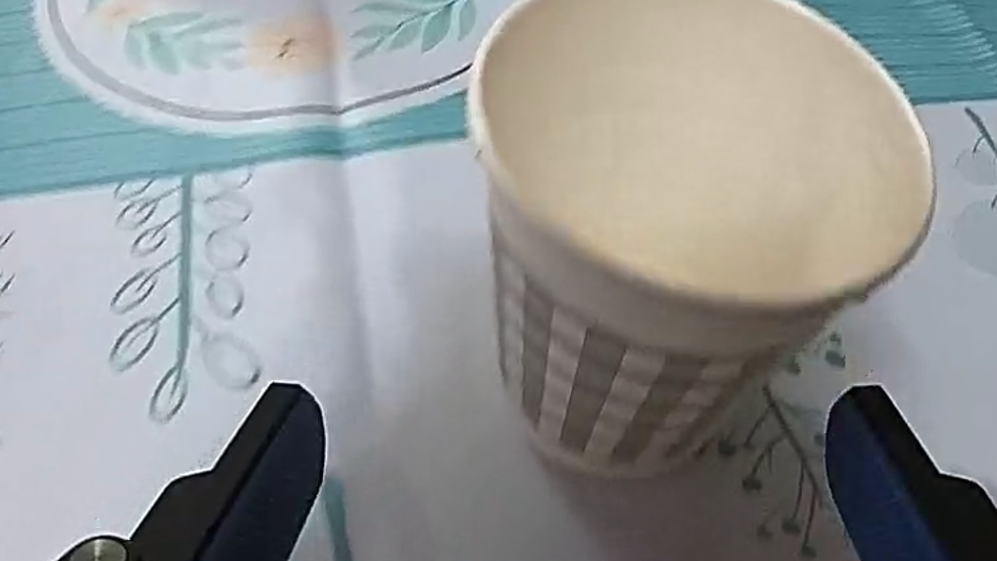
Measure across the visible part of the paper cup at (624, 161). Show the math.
Actual size ≈ 6.6 cm
Opposite edges: (498, 21), (795, 350)
Apparent size = √((795 − 498)² + (350 − 21)²) = 443 px
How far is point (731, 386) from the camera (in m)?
0.12
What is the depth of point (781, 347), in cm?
11.3
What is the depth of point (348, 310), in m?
0.18
